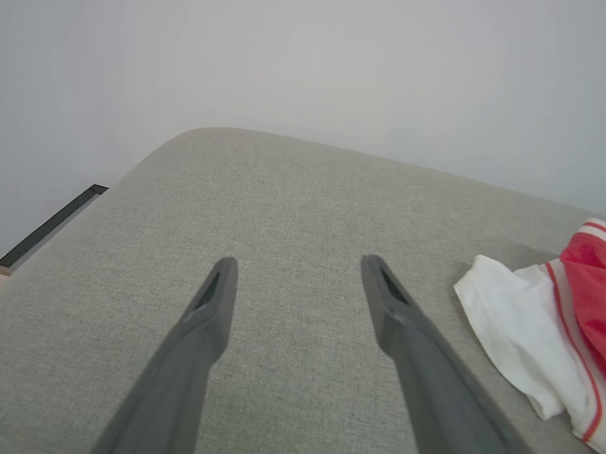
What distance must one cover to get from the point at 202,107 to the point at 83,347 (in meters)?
0.475

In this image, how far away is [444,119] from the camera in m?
0.517

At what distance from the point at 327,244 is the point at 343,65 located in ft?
1.147

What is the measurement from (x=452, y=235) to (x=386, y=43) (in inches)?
13.06

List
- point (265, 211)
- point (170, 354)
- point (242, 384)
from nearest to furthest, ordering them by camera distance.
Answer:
point (170, 354)
point (242, 384)
point (265, 211)

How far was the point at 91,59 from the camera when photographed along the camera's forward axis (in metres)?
0.521

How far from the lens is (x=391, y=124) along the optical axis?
0.534 metres

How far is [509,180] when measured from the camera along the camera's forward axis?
1.873ft

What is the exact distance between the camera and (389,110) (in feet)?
1.708

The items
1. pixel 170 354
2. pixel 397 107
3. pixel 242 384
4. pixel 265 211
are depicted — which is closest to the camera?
pixel 170 354

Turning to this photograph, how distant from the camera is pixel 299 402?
0.602 ft

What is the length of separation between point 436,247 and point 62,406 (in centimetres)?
28.9

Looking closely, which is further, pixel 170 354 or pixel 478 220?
pixel 478 220

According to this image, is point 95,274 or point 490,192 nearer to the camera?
point 95,274

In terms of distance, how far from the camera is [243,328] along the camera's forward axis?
0.210m

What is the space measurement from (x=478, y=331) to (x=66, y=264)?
0.313 meters

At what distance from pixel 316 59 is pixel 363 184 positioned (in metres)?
0.261

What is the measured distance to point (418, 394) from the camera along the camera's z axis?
65 millimetres

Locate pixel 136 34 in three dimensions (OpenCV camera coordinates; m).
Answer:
(-0.275, -0.319, 0.488)

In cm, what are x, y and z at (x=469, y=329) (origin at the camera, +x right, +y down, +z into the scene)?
(11.9, 7.3, 22.0)

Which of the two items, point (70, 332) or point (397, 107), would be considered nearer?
point (70, 332)

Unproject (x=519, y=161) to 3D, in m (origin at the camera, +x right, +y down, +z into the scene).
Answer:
(0.389, -0.118, 0.547)

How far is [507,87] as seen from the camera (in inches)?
18.58
